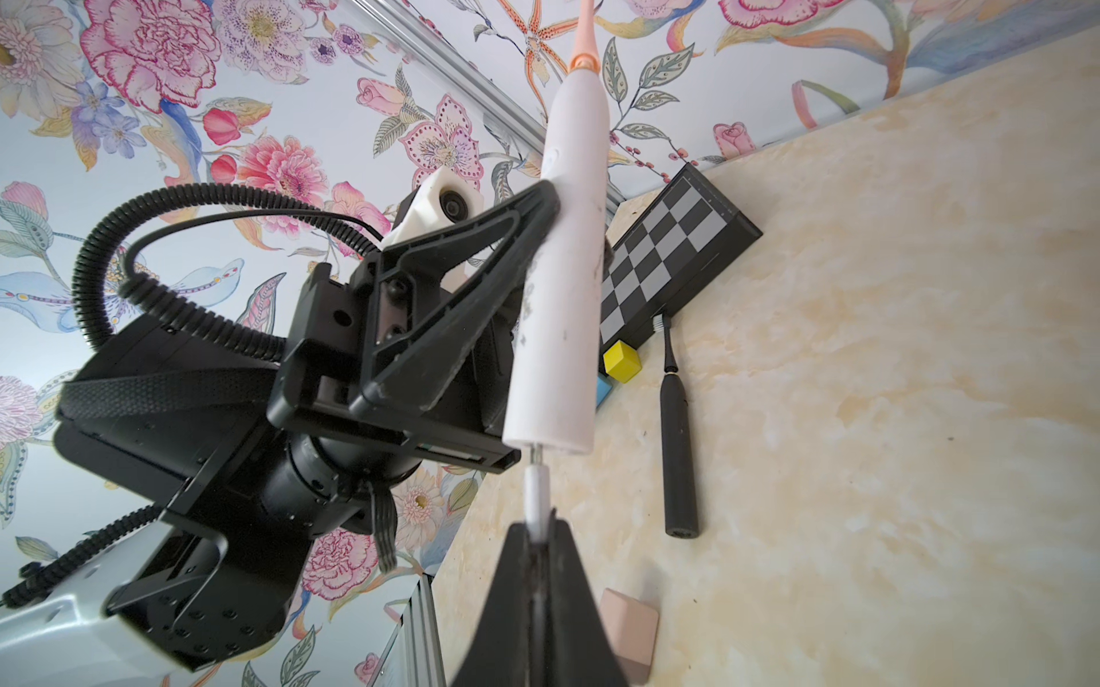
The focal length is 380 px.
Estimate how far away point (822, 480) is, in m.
0.242
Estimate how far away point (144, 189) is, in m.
0.517
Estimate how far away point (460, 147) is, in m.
0.667
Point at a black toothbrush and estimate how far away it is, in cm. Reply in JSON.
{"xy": [682, 511], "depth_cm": 28.9}
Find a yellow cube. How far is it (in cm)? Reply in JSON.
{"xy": [620, 359], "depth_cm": 42.9}
